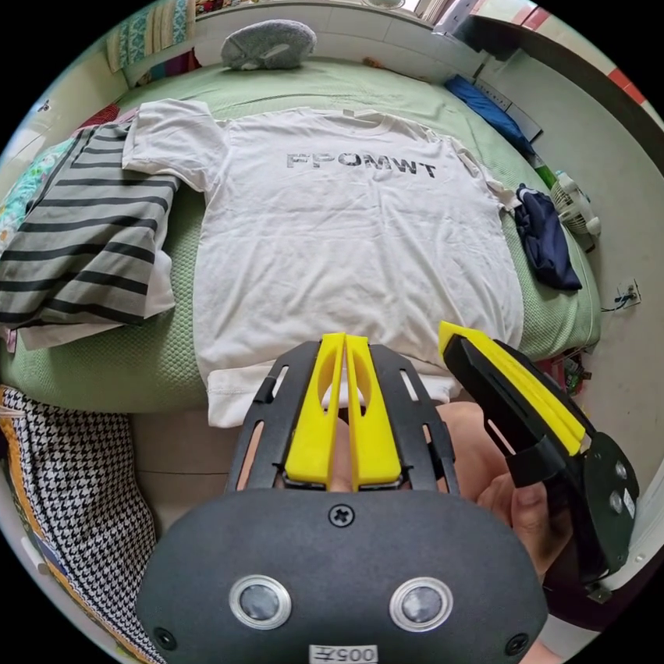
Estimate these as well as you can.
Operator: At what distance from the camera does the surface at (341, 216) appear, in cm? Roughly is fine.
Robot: ~37cm
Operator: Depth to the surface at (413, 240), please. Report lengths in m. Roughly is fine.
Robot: ~0.37m
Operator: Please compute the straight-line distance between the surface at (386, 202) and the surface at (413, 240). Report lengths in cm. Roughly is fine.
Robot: ~10cm
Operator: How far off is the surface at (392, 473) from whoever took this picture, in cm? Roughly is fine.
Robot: ~6cm
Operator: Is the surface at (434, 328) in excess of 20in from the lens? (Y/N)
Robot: N
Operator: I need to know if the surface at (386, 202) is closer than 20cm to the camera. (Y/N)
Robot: N
